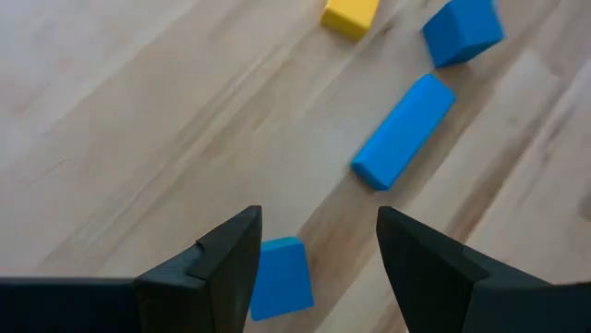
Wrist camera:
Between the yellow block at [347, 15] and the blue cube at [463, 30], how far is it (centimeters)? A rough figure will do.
roughly 7 cm
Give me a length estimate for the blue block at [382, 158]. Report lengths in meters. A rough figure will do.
roughly 0.08 m
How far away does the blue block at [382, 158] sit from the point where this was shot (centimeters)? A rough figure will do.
roughly 17 cm
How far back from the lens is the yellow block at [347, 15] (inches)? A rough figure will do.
roughly 7 in
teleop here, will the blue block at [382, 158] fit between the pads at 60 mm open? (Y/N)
Y
